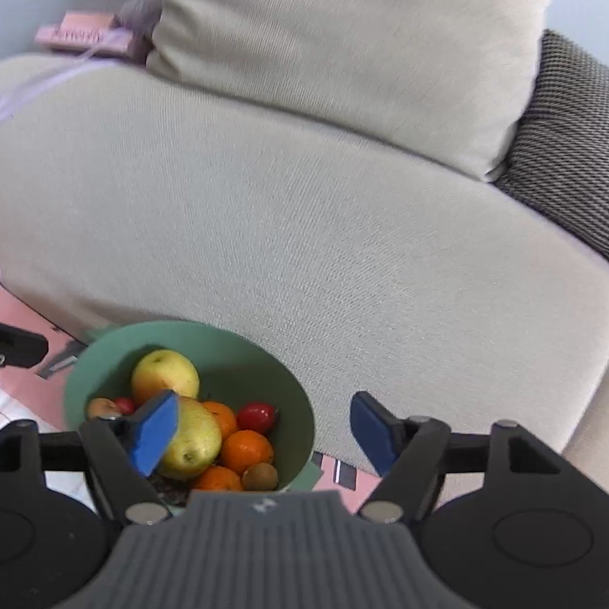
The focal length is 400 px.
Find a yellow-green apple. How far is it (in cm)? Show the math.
Pixel: (164, 374)
Opposite edges: (130, 378), (197, 372)
Span in the image = sqrt((197 - 130)^2 + (378 - 372)^2) = 67 px
Physical span: about 5.9 cm
Distance from the camera = focal length * physical span / span in the image = 400 * 5.9 / 67 = 35.2 cm
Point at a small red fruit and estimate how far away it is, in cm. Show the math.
Pixel: (256, 417)
Opposite edges: (237, 412), (275, 422)
Span in the image = sqrt((275 - 237)^2 + (422 - 412)^2) = 39 px
Physical span: about 3.5 cm
Distance from the camera = focal length * physical span / span in the image = 400 * 3.5 / 39 = 35.9 cm
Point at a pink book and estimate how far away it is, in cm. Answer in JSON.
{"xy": [78, 35], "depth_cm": 41.3}
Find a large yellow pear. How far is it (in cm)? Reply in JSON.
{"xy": [194, 438], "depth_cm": 26.8}
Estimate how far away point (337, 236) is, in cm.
33.7
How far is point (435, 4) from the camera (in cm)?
27.2
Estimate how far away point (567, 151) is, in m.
0.299
